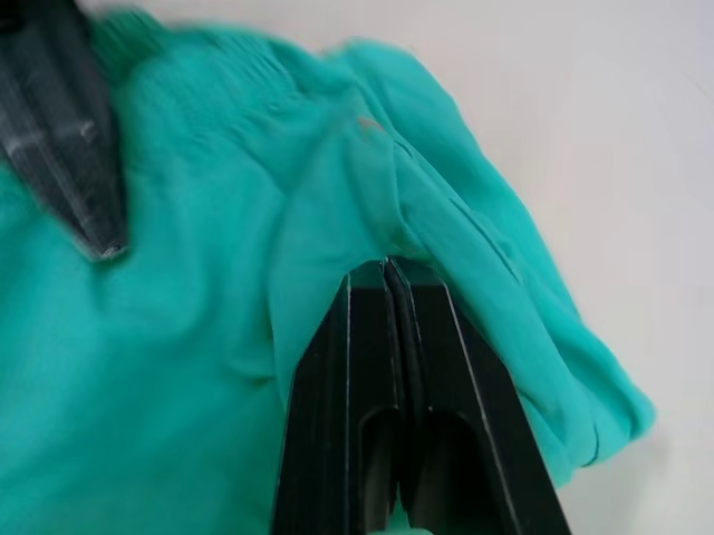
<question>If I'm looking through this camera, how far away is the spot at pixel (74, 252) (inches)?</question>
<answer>4.2in</answer>
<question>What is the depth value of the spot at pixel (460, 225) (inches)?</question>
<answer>3.7in</answer>
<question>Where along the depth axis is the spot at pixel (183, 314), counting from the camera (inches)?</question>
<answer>3.9in</answer>
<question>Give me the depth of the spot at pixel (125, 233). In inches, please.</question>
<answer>4.1in</answer>
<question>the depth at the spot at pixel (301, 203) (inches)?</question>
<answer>4.2in</answer>
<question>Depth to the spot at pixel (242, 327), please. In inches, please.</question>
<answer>3.9in</answer>
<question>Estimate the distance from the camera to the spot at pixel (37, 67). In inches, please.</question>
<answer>4.1in</answer>
